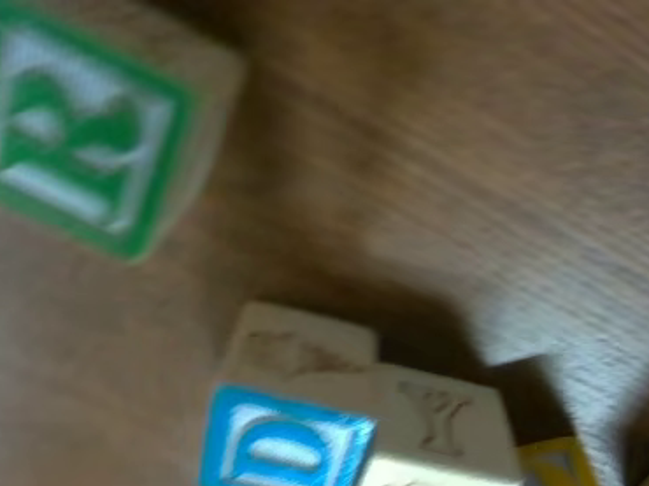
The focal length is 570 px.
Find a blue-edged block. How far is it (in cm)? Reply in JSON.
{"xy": [286, 444], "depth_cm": 10.9}
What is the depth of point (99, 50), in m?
0.07
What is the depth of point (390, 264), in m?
0.12
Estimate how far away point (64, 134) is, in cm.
7.9
